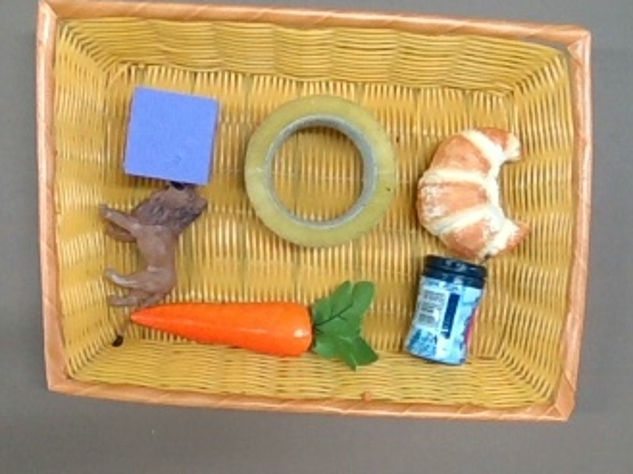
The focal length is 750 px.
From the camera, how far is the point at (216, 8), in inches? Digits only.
20.7

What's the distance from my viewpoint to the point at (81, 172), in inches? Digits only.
22.0

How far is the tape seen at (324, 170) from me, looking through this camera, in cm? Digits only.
59.9

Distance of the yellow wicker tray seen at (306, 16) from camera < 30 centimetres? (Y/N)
N

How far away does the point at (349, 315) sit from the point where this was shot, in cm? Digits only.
57.3

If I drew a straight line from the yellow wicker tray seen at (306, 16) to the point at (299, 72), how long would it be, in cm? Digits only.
6.2

